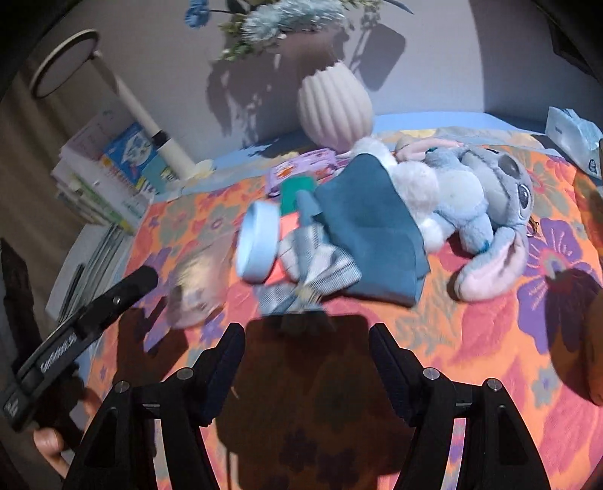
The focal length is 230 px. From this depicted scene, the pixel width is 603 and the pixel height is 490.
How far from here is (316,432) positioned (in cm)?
12.1

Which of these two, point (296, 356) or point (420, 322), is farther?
point (296, 356)

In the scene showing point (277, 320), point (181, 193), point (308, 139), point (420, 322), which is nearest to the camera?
point (420, 322)

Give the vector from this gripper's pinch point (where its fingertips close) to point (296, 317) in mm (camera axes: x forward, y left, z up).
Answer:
(18, 7, 4)

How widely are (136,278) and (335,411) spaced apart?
158mm

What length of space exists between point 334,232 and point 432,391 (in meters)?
0.106

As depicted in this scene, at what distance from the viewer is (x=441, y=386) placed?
2.52 inches

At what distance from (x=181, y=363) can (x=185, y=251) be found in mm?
155

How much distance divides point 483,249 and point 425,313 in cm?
6.0

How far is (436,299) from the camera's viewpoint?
0.138 metres

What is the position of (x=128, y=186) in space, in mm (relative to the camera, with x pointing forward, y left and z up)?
(381, 387, 177)

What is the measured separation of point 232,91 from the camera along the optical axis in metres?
0.324

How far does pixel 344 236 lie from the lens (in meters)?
0.139

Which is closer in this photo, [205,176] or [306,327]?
[306,327]

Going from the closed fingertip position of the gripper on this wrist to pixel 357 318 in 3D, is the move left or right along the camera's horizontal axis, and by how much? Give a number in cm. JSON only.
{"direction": "right", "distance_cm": 3.5}

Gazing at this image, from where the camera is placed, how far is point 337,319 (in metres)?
0.160

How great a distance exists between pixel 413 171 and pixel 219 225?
0.247 m

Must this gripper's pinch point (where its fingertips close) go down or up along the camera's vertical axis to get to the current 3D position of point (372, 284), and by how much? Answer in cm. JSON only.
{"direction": "up", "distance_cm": 2.7}

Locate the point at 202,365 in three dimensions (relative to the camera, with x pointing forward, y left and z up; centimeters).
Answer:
(8.1, 4.1, -4.0)

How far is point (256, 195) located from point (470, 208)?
24.4 cm

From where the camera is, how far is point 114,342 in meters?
0.257

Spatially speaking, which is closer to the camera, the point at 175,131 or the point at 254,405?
the point at 254,405

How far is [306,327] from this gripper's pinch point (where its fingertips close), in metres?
0.017

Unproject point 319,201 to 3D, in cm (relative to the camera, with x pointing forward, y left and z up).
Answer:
(15.1, -1.0, 4.4)

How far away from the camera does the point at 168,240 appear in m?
0.327

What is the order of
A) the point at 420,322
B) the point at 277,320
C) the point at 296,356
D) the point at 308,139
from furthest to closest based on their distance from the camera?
the point at 308,139
the point at 277,320
the point at 296,356
the point at 420,322

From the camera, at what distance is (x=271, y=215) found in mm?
171
